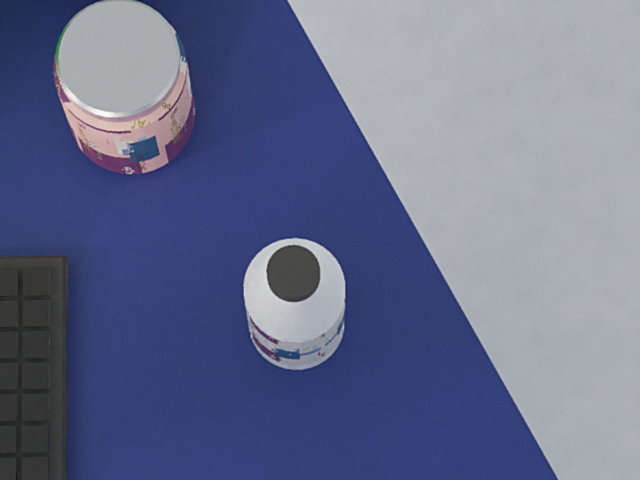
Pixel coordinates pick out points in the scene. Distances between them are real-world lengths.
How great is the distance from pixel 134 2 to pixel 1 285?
19.6 centimetres

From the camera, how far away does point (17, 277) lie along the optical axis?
1.544m

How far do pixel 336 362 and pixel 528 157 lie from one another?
2.441ft

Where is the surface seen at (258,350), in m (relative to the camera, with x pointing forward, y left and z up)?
(1.548, 0.037, -0.067)

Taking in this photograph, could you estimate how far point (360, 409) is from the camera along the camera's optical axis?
5.058 ft

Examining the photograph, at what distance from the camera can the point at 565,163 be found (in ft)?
7.400

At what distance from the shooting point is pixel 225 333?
5.095 ft

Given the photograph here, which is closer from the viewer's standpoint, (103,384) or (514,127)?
(103,384)

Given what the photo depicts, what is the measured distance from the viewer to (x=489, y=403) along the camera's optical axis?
1.542 meters

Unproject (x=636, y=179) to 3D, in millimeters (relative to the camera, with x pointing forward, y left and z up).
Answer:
(2252, -277, 53)

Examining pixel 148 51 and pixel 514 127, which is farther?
pixel 514 127

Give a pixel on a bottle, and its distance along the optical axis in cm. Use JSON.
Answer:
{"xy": [295, 303], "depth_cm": 143.2}

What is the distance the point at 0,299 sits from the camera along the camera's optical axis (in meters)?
1.544

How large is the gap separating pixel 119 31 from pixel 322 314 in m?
0.200

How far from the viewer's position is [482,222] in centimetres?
224.3

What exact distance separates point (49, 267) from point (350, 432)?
0.207 m

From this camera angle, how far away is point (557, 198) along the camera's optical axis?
7.376ft

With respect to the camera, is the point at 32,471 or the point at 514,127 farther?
the point at 514,127
